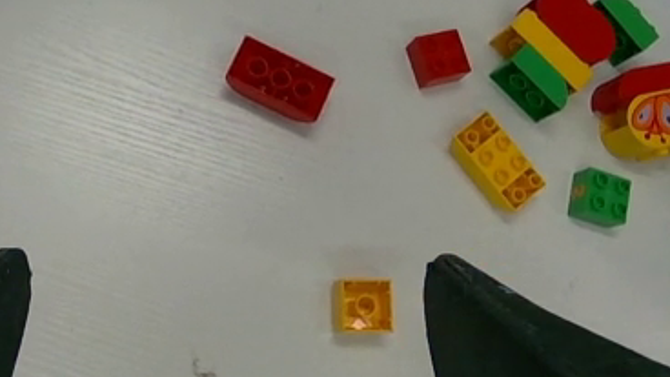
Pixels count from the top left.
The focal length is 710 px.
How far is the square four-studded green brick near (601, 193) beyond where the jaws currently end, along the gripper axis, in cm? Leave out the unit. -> 21.3
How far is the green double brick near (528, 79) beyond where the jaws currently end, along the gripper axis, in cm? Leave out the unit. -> 26.8
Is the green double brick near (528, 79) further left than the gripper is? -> no
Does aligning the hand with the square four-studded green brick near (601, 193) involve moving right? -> yes
